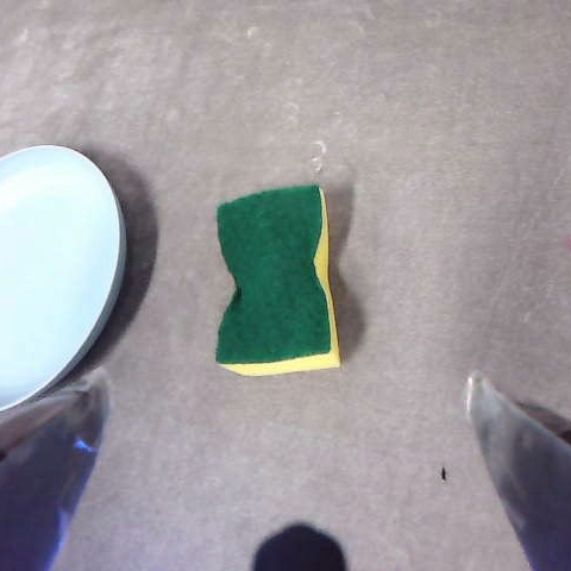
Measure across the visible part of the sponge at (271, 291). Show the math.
Physical span ≈ 10.4 cm
Edges: (263, 191), (279, 373)
Span in pixels = √((279 − 263)² + (373 − 191)²) = 183 px
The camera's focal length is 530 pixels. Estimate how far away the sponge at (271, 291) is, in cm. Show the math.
Depth = focal length × physical span ÷ span in pixels = 530 × 10.4 ÷ 183 = 30.1 cm
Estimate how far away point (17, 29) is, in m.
0.52
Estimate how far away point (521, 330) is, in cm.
26.9
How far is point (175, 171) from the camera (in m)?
0.39
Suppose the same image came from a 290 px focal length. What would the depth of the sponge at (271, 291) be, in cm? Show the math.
Depth = focal length × physical span ÷ span in pixels = 290 × 10.4 ÷ 183 = 16.5 cm
